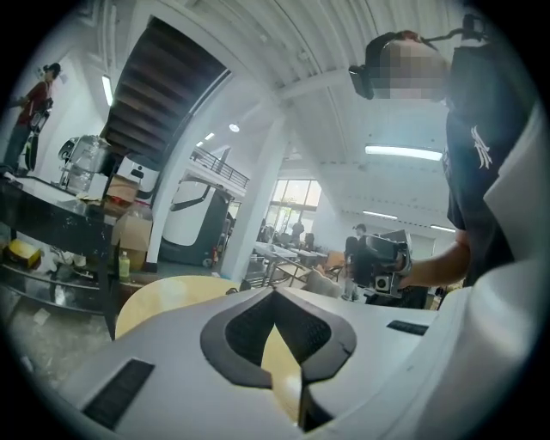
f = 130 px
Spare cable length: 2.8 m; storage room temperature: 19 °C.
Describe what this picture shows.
A wide, round fisheye view shows a person in a dark shirt and a head-mounted device on the right, with a pale surface and a black curved gripper-like part in front, inside a bright room with a staircase and other people in the background.

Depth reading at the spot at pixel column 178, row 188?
Roughly 1.3 m.

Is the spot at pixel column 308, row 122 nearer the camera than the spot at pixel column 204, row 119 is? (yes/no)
no

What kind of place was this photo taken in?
It was taken in a large, bright indoor space with white walls and a high ceiling, like a workshop or lab.

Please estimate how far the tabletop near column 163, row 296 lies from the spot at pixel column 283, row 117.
Around 2.2 m, point to point.

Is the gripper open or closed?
The black curved fingers look open in the middle, with their tips meeting or nearly meeting.

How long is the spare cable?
The spare cable is 2.8 m long.

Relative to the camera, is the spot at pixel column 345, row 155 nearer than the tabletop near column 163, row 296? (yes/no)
no

